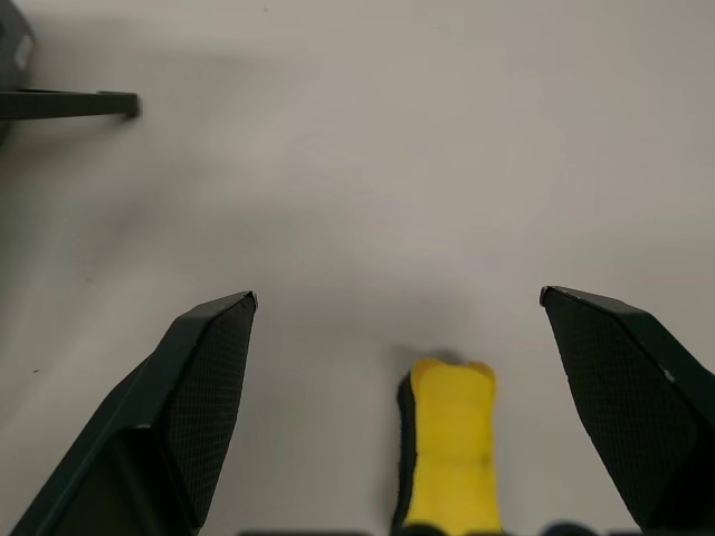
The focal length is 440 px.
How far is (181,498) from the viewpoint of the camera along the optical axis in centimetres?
6.4

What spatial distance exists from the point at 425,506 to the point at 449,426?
28 mm

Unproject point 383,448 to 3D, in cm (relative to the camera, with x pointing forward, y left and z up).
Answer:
(17.3, -1.3, -7.1)

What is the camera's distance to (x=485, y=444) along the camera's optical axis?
16.0cm

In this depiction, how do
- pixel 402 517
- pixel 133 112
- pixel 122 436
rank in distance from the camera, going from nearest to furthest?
pixel 122 436, pixel 402 517, pixel 133 112

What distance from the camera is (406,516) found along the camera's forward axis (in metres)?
0.153

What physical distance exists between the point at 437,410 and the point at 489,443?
0.89 inches

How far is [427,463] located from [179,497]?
11.3 centimetres

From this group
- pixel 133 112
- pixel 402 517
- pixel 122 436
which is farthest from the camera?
pixel 133 112

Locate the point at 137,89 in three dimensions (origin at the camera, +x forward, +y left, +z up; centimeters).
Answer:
(21.7, 10.6, 8.9)

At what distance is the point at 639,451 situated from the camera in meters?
0.069

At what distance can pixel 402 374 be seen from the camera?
0.184 meters

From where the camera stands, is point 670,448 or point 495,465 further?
point 495,465

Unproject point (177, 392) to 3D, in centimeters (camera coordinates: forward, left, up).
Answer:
(6.3, 2.5, -1.8)

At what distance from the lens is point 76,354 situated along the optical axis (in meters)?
0.163

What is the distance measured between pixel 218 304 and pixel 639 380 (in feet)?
0.250

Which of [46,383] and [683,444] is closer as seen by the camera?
[683,444]

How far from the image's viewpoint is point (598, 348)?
8.0 centimetres

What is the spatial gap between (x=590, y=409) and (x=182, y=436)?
0.238 feet

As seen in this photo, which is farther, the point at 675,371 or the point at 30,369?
the point at 30,369

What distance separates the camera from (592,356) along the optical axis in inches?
3.23

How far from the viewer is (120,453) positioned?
57 millimetres
